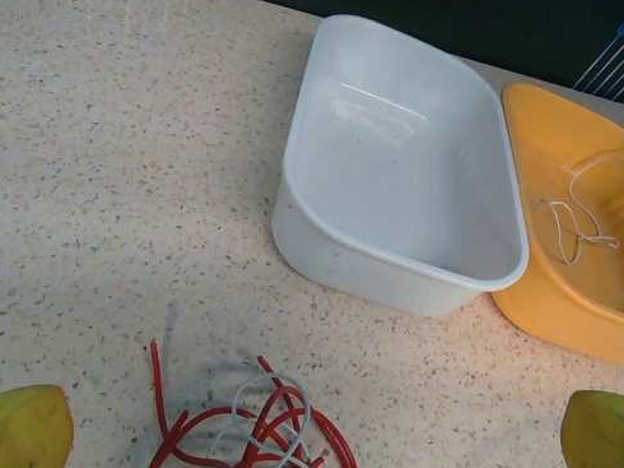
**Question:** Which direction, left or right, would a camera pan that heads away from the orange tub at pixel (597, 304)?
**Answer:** left

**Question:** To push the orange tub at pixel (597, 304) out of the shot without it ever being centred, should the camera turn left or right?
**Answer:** left

